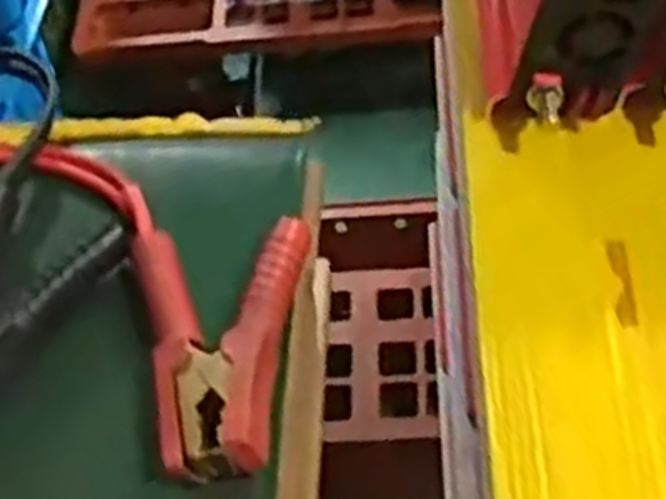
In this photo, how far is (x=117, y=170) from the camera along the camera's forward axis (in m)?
0.591

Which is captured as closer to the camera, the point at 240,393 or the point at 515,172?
the point at 240,393

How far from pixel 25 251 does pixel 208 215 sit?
0.099 metres

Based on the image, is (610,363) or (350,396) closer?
(610,363)

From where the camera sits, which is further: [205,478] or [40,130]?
[40,130]

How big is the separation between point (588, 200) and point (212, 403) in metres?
0.210

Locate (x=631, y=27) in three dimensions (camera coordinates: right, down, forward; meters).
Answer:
(0.143, -0.106, 0.516)

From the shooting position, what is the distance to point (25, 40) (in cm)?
98.1

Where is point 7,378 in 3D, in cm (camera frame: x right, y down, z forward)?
(-15.8, 6.3, 52.6)

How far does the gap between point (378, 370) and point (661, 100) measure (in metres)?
0.762

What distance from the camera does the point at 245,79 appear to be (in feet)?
5.967

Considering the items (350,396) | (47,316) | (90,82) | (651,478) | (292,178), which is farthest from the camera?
(90,82)

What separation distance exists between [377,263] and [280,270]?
2.795ft

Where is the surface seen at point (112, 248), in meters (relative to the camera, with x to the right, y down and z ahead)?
(-0.110, 0.000, 0.540)

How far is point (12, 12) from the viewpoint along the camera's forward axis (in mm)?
976

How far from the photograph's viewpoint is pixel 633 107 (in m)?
0.562

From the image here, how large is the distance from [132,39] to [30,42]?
75.3 centimetres

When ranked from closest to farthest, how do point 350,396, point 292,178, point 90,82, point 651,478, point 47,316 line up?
point 651,478 → point 47,316 → point 292,178 → point 350,396 → point 90,82

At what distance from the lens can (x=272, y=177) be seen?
23.63 inches

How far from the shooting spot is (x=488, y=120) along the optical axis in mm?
572

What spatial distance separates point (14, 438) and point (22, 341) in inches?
2.72

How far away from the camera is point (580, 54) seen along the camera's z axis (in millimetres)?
530

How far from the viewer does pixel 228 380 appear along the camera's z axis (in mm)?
481
